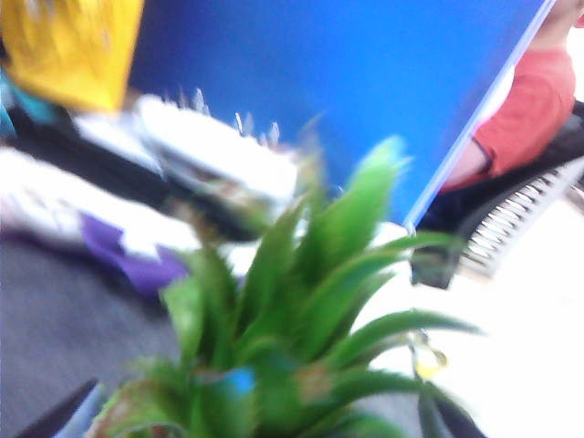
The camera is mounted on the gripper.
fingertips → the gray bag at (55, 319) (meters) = 0.223
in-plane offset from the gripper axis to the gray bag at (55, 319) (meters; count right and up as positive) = [-0.146, -0.103]
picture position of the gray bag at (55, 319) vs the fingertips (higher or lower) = higher
